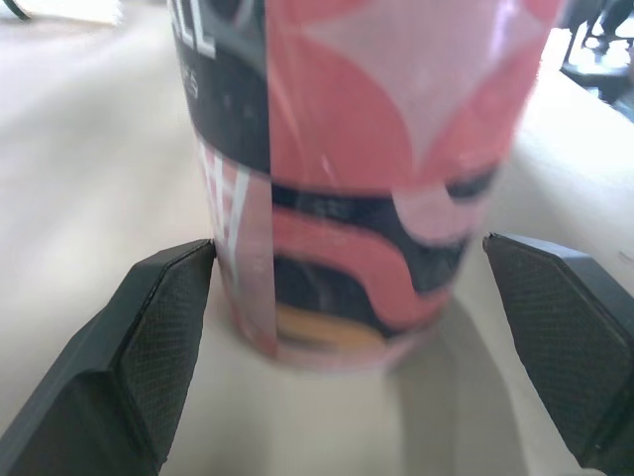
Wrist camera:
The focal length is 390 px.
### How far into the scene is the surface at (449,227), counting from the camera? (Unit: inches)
About 2.8 inches from the camera.

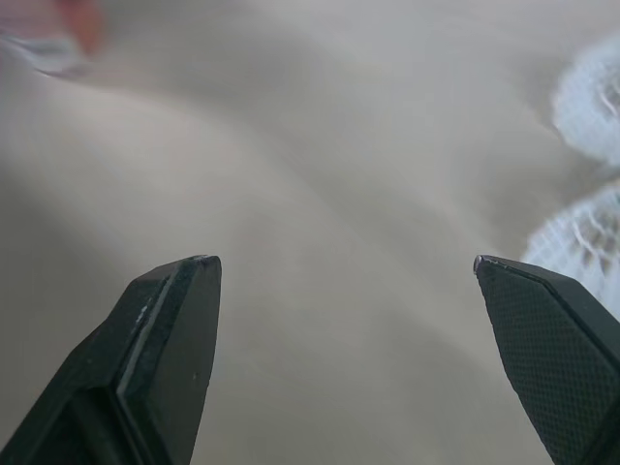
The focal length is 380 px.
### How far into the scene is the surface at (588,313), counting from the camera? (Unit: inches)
About 2.6 inches from the camera.

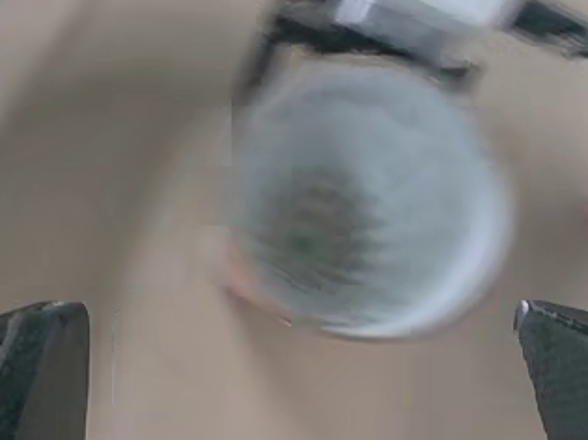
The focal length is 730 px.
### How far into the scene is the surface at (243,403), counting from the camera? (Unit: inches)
About 10.8 inches from the camera.

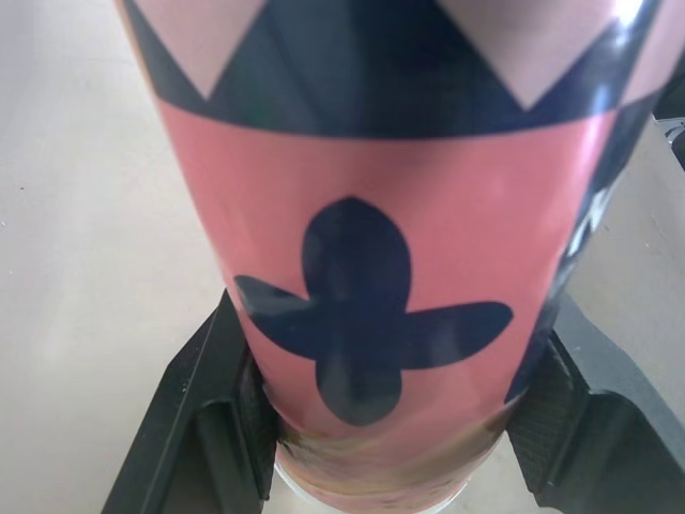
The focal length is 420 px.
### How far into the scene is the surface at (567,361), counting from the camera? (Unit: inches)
About 2.4 inches from the camera.

